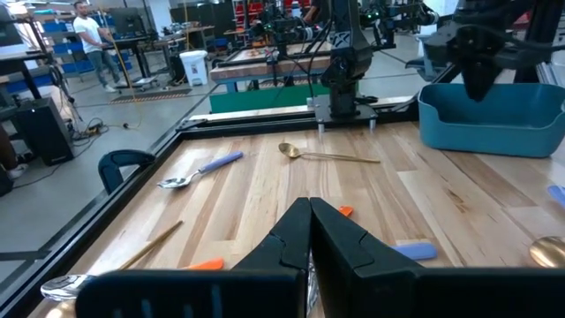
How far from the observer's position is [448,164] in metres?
0.43

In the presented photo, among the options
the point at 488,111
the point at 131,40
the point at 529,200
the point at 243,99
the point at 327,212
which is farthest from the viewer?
the point at 131,40

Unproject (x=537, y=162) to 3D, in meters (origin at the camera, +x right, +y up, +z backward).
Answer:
(0.367, -0.001, -0.411)

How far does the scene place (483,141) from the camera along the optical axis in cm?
44.4

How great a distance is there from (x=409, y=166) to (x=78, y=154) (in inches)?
145.74

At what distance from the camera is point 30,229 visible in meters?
1.98

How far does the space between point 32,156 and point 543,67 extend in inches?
163.34

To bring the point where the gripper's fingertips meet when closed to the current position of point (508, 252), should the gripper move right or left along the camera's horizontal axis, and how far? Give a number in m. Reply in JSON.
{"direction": "right", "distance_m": 0.210}

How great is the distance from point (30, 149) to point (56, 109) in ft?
1.66

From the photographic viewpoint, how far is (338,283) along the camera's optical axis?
0.07 metres

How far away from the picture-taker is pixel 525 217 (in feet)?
1.03

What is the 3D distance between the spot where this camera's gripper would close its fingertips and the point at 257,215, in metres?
0.28

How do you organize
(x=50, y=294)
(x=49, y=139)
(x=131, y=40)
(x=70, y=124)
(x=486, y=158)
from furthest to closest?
(x=131, y=40), (x=70, y=124), (x=49, y=139), (x=486, y=158), (x=50, y=294)

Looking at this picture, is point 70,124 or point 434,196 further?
point 70,124

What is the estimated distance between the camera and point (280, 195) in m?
0.41

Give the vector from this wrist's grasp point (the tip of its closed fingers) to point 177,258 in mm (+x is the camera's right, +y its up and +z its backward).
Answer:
(-132, -90, -212)

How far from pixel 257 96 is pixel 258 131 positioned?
972 millimetres

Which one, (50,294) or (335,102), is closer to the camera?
(50,294)

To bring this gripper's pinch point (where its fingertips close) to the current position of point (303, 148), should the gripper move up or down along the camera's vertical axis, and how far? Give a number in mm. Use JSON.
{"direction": "up", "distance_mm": 43}

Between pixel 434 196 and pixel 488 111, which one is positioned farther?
pixel 488 111

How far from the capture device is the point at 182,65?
5.18 meters

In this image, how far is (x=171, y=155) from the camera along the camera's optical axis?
582 mm

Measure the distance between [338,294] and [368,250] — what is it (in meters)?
0.01

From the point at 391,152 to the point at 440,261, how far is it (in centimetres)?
24.0

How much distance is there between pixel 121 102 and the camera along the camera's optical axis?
488.3cm

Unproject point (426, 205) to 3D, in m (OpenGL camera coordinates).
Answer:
(0.178, -0.055, -0.355)

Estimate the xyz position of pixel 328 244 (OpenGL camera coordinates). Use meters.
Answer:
(0.012, -0.022, -0.075)
